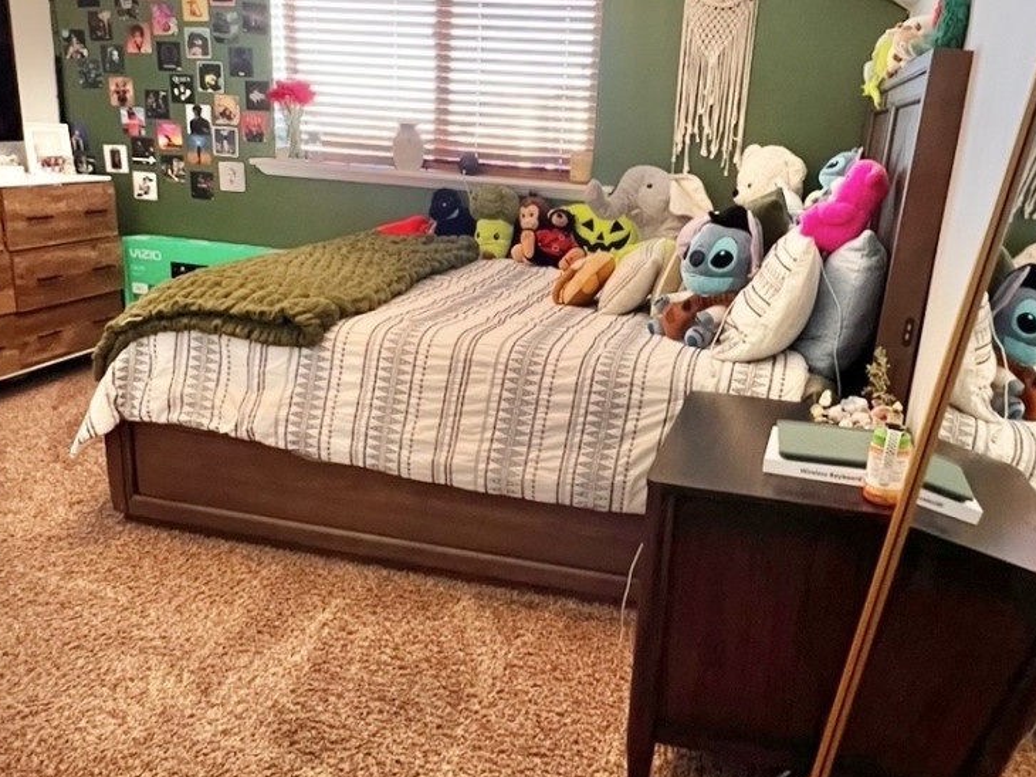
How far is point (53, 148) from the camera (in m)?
3.930
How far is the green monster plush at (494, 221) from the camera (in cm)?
375.2
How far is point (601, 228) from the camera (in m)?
3.676
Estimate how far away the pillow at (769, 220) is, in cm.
321.1
